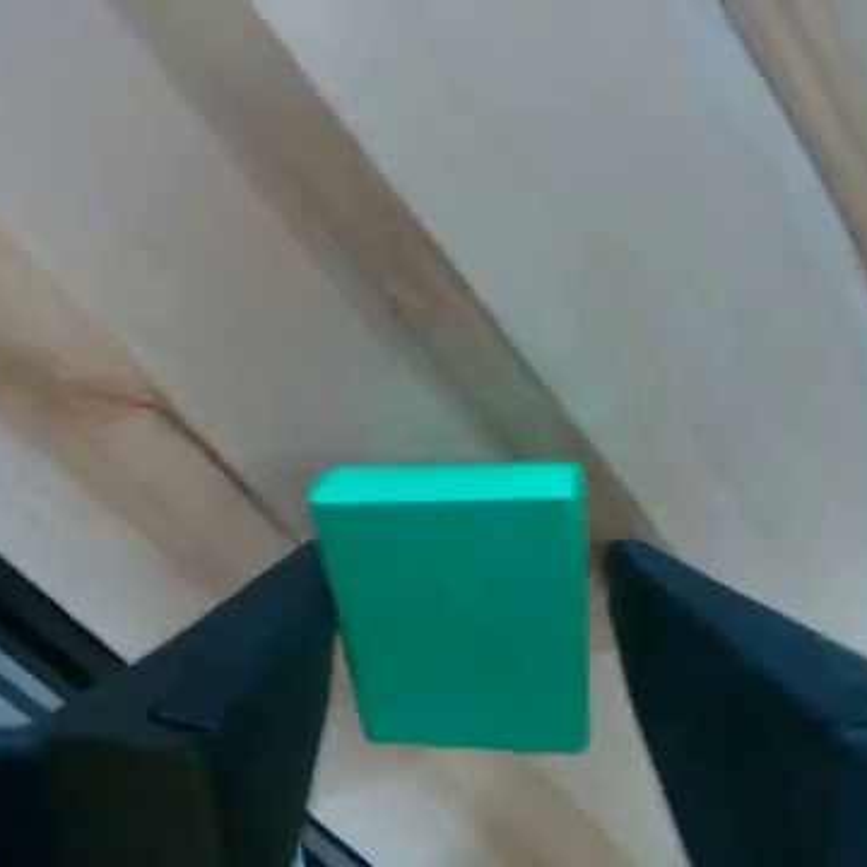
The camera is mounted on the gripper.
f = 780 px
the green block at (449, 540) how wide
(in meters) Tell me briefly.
About 0.029 m across.

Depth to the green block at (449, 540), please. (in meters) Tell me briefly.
Maybe 0.087 m.

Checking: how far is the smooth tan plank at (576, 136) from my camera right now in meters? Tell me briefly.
0.075 m, roughly.

